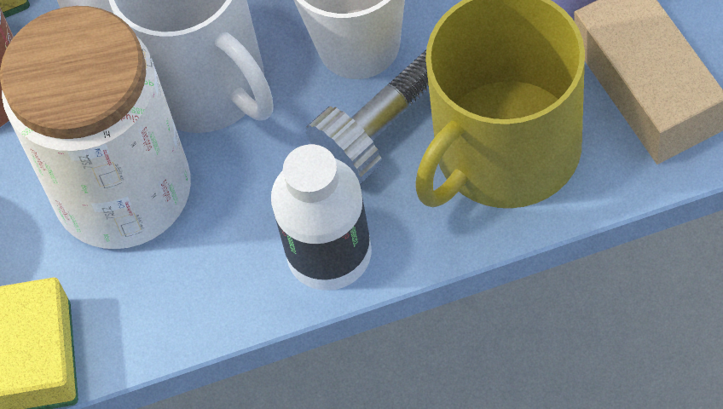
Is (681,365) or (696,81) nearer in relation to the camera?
(696,81)

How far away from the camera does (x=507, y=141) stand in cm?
109.4

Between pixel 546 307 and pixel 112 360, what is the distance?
0.935 meters

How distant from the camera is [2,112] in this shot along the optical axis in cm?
120.9

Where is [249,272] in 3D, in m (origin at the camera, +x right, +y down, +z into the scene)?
(-0.067, 0.041, 1.162)

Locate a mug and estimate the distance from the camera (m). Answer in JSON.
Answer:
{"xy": [202, 59], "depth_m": 1.137}

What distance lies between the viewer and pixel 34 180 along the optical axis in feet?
3.951

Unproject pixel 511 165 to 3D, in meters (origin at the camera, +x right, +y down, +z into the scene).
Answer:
(0.087, -0.022, 1.119)

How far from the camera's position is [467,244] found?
1.158 metres

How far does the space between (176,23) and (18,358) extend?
0.249m

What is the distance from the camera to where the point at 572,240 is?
115.5cm

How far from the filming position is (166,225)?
1.170 m

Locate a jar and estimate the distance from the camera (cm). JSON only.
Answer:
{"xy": [95, 126], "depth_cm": 105.1}

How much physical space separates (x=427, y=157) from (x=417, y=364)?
92.5cm

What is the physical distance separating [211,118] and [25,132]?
6.27 inches

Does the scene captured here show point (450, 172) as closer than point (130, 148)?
No

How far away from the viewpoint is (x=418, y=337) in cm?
201.0

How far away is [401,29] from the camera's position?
120.3 cm

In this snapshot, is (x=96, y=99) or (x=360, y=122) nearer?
(x=96, y=99)
